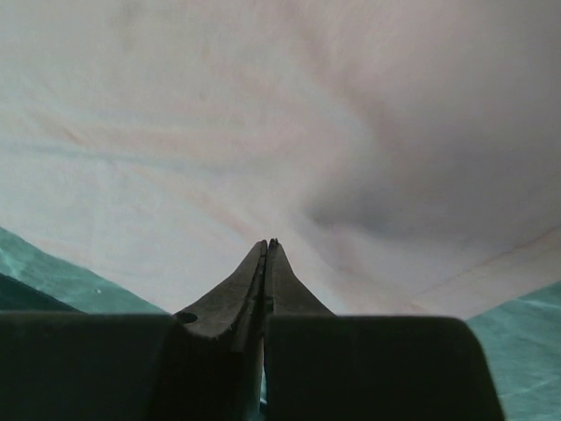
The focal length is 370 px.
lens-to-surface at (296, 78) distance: 12.1 centimeters.
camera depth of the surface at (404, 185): 14.1 centimeters.
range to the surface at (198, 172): 16.8 centimeters.
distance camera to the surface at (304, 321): 3.4 centimeters.
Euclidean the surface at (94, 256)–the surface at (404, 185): 22.3 centimeters.
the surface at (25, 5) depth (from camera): 12.9 centimeters.
